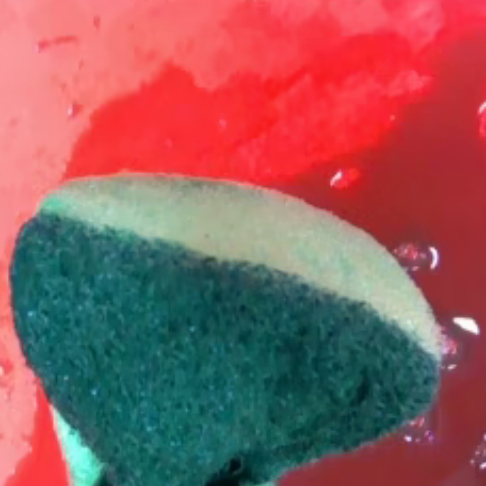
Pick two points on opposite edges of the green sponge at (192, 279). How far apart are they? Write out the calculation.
Physical size: about 4.1 cm
Endpoints: (136, 175), (294, 465)
Size in pixels = sqrt((294 - 136)^2 + (465 - 175)^2) = 330 px
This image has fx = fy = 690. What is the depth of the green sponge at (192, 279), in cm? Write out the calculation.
Depth = focal length * physical size / size in pixels = 690 * 4.1 / 330 = 8.6 cm
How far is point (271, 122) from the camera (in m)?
0.17
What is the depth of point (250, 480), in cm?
8.6
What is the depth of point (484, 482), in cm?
19.6
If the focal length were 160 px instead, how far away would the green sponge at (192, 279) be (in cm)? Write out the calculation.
Depth = focal length * physical size / size in pixels = 160 * 4.1 / 330 = 2.0 cm
